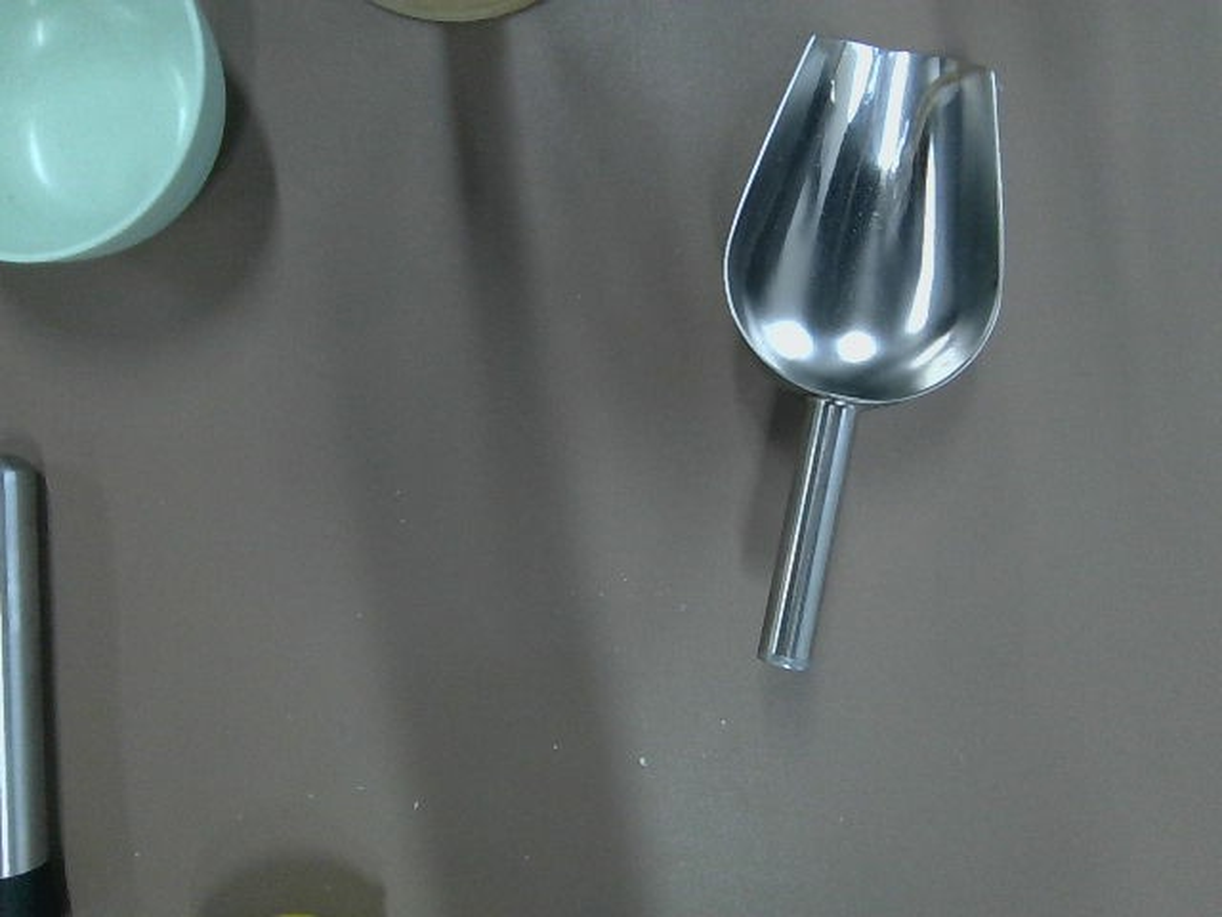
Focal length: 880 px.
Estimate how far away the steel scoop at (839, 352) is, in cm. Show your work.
Actual span ≈ 7.7 cm
Endpoints: (755, 352), (980, 352)
Span in the image = 980 − 755 = 225 px
Distance = focal length × actual span / span in the image = 880 × 7.7 / 225 = 30.1 cm
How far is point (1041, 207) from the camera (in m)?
0.342
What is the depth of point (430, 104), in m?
0.360
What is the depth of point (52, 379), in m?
0.377
